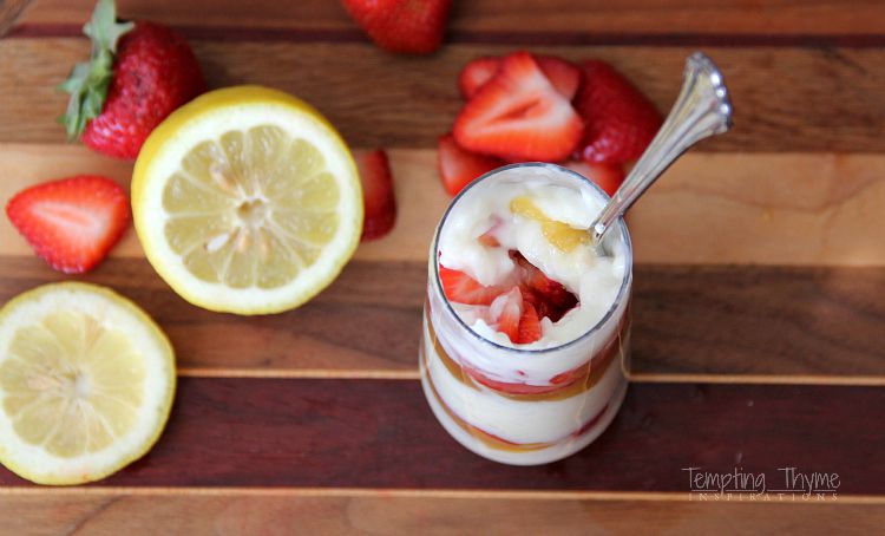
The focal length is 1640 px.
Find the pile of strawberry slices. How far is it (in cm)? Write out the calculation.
Pixel: (546, 119)
Edge pixels: (454, 122), (660, 115)
Apparent span = √((660 − 454)² + (122 − 115)²) = 206 px
Physical span ≈ 5.9 cm
Depth = focal length × physical span / apparent span = 1640 × 5.9 / 206 = 47.0 cm
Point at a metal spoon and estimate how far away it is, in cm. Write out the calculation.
Pixel: (674, 135)
Edge pixels: (594, 243), (719, 73)
Apparent span = √((719 − 594)² + (243 − 73)²) = 211 px
Physical span ≈ 4.8 cm
Depth = focal length × physical span / apparent span = 1640 × 4.8 / 211 = 37.3 cm
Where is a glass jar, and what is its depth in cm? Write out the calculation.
Pixel: (525, 378)
Edge pixels: (516, 463), (539, 163)
Apparent span = √((539 − 516)² + (463 − 163)²) = 301 px
Physical span ≈ 7.7 cm
Depth = focal length × physical span / apparent span = 1640 × 7.7 / 301 = 42.0 cm
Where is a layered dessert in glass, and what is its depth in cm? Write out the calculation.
Pixel: (526, 316)
Edge pixels: (522, 463), (531, 163)
Apparent span = √((531 − 522)² + (463 − 163)²) = 300 px
Physical span ≈ 7.4 cm
Depth = focal length × physical span / apparent span = 1640 × 7.4 / 300 = 40.5 cm
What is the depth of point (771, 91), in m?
0.48
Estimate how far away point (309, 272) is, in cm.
45.7
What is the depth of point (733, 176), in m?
0.48
